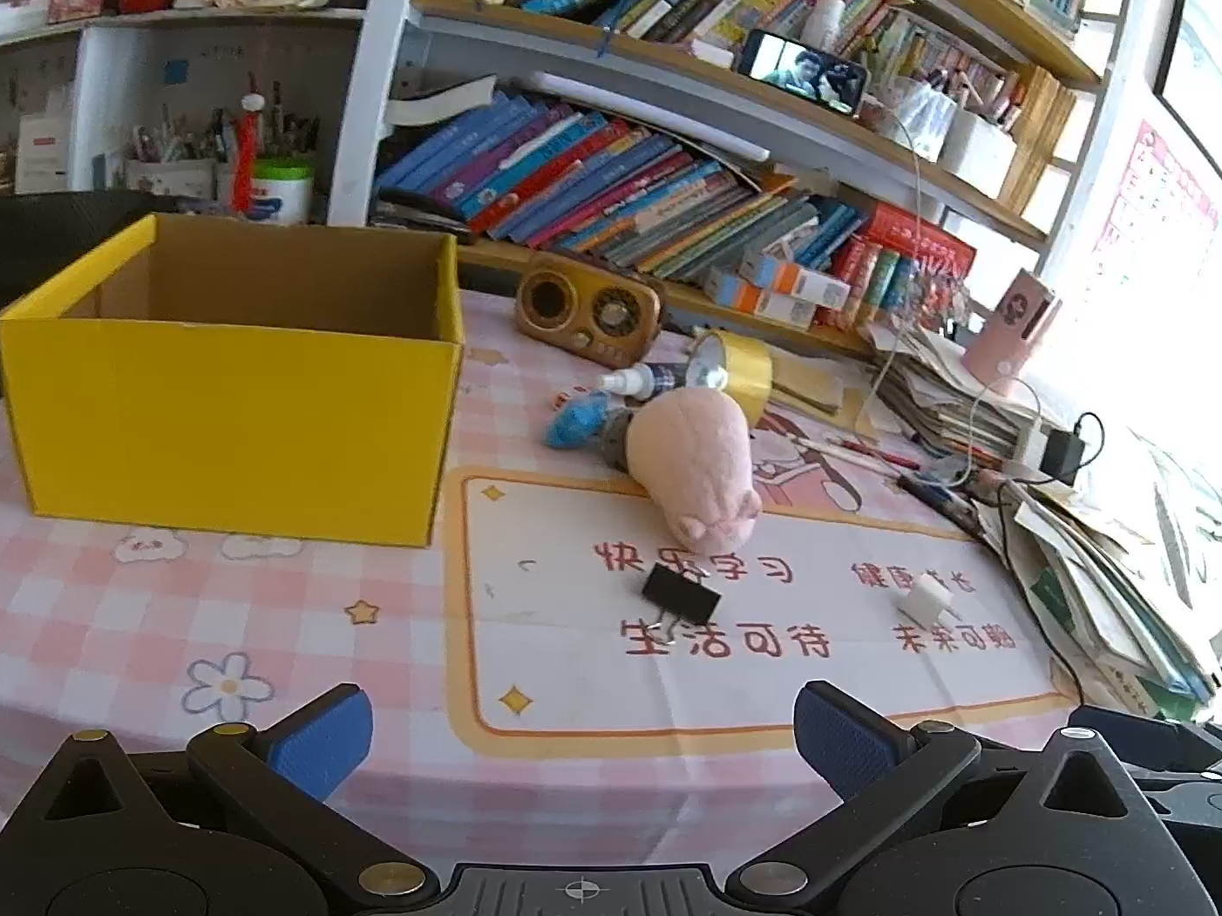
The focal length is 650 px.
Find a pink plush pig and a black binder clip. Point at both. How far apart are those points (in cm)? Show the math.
Pink plush pig: at (687, 443), depth ≈ 38.6 cm
Black binder clip: at (682, 600), depth ≈ 35.7 cm
Gap in the image plane ≈ 9.1 cm
Depth gap = 38.6 - 35.7 = 2.9 cm
Total distance = √(gap in the image plane² + depth gap²) = √(9.1² + 2.9²) = 9.6 cm
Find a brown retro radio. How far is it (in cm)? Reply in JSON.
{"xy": [585, 308], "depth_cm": 58.9}
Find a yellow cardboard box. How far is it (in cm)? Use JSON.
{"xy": [213, 376], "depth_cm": 25.3}
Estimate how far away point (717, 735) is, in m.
0.30
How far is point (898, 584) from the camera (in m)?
0.45
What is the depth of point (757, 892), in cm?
5.8
